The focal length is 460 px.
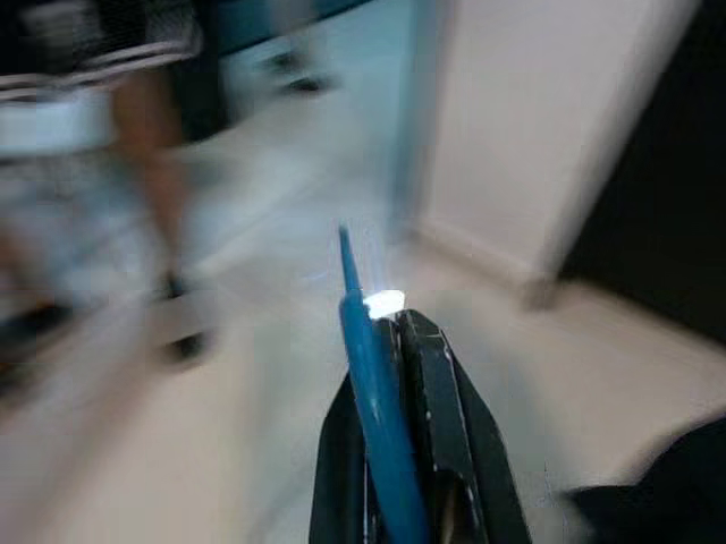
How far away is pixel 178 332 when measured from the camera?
917mm

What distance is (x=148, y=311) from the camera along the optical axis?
1.002 meters

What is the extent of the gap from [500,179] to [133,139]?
70.1 centimetres

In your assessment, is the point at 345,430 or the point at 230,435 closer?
the point at 345,430

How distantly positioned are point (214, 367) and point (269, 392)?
12.3 cm

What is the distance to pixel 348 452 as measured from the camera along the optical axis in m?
0.069

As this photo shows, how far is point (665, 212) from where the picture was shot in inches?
34.57

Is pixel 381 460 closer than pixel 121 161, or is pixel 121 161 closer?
pixel 381 460

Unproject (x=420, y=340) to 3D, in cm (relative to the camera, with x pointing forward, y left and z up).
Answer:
(8.4, -1.0, -1.3)

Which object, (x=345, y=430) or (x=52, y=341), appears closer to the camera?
(x=345, y=430)

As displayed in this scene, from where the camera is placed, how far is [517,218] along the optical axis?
0.943 meters

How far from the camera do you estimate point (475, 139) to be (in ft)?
3.001

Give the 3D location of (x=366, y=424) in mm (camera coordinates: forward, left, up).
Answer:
(68, 0, -23)

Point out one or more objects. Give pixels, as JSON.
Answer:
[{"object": "blue hanger", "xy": [372, 375]}]

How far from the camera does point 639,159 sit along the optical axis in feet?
2.819

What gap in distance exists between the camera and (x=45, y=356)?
907 millimetres

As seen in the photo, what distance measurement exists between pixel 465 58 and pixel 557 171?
0.884 feet
